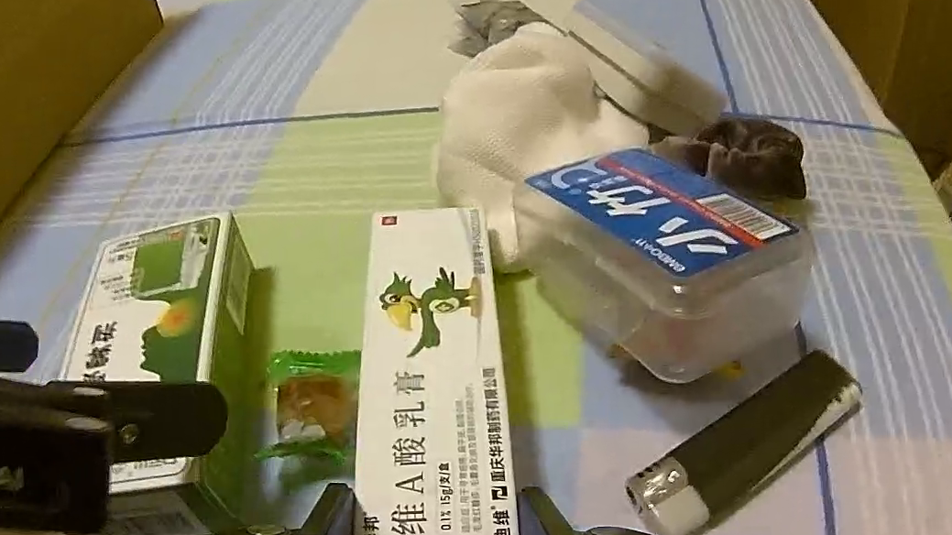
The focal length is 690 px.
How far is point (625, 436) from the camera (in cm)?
19.7
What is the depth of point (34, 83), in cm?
33.2
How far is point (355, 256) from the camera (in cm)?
26.2
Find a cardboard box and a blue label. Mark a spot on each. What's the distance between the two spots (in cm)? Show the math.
Cardboard box: pixel (433, 450), depth ≈ 15.0 cm
Blue label: pixel (693, 227), depth ≈ 17.4 cm
Difference across the image ≈ 8.8 cm
Depth difference = 17.4 - 15.0 = 2.4 cm
Distance = √(difference across the image² + depth difference²) = √(8.8² + 2.4²) = 9.1 cm
